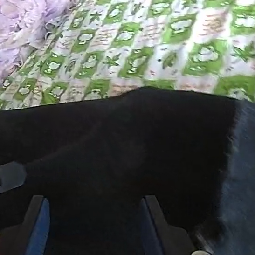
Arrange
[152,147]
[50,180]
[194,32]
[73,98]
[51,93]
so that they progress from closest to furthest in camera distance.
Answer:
[152,147] < [50,180] < [194,32] < [73,98] < [51,93]

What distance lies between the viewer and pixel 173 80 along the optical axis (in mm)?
267

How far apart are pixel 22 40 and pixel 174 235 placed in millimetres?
495

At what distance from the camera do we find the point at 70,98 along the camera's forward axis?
1.145 ft

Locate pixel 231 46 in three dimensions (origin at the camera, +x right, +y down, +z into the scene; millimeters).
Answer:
(100, -76, 253)

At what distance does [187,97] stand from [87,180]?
95 mm

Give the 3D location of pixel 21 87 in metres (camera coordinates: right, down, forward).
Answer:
(-0.169, -0.066, 0.437)

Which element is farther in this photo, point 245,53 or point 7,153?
point 7,153

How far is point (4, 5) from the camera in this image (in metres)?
0.476

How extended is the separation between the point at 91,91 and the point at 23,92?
0.492 feet

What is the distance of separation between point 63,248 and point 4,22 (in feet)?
1.445

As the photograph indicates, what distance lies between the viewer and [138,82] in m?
0.293

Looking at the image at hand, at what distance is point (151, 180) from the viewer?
0.612 feet

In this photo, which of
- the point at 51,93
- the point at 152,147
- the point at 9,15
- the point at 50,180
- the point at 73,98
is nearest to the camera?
the point at 152,147

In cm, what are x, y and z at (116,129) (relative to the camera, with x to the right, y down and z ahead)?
(-0.9, 0.1, 22.2)

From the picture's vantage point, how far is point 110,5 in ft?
1.364

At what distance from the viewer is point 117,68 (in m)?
0.326

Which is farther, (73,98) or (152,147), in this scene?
(73,98)

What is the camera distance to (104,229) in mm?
184

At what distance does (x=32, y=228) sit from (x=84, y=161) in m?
0.130

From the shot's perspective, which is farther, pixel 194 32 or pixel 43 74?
pixel 43 74

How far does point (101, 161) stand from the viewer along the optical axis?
0.214 m
